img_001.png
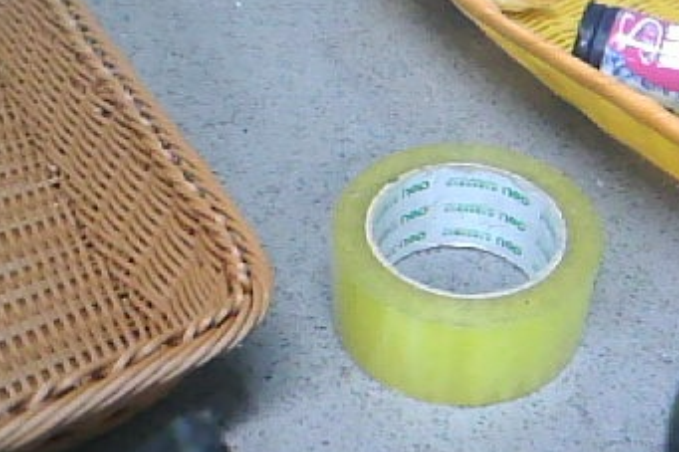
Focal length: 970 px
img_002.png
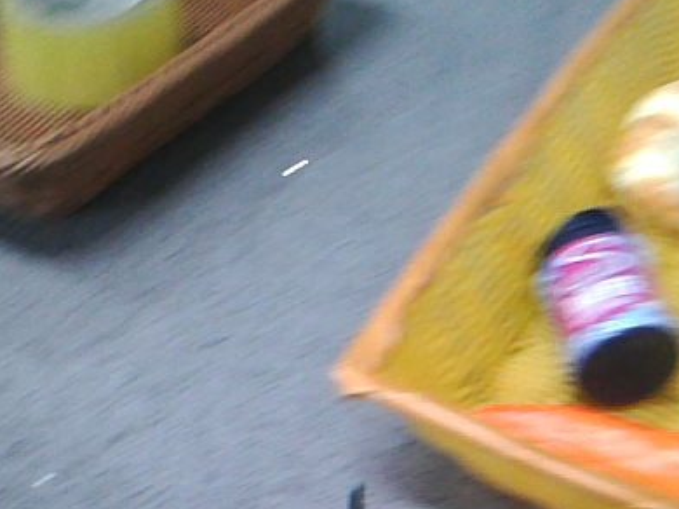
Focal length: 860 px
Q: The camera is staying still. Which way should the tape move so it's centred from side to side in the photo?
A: Right
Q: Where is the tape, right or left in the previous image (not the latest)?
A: Right
